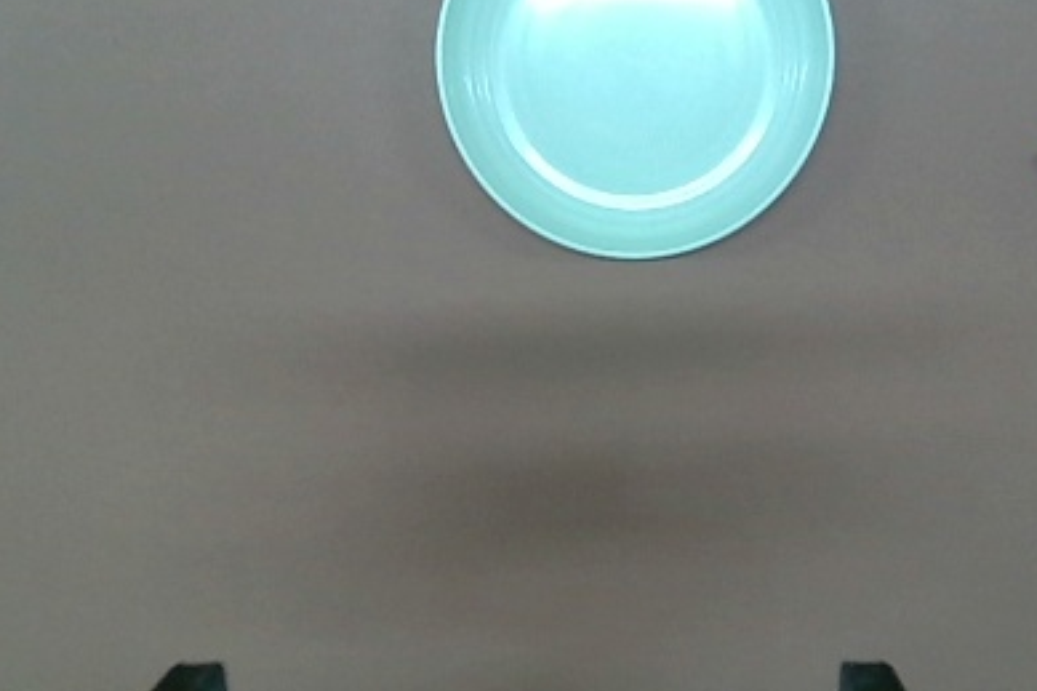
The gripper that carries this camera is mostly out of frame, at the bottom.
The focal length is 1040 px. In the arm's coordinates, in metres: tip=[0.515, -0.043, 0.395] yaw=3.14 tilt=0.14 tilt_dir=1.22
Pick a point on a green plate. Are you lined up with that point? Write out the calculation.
Green plate: at (633, 49)
Spot straight below the gripper: (617, 252)
Error right in the image ≈ 0.010 m
Error up in the image ≈ 0.102 m
Image right, in the arm's axes = (cos(yaw), sin(yaw)) = (cos(3.14), sin(3.14)) = (-1.000, 0.002)
Image up, in the arm's axes = (-sin(yaw), cos(yaw)) = (-0.002, -1.000)
Move = error right · image right + error up · image up = 0.010 · (-1.000, 0.002) + 0.102 · (-0.002, -1.000) = (-0.010, -0.102) m
Target = tip + move = (0.515, -0.043) + (-0.010, -0.102) = (0.505, -0.145) m
Distance to move = √((-0.010)² + (-0.102)²) = 0.102 m
Lined up (within 0.02 m)? 0.102 ≥ 0.02, so no
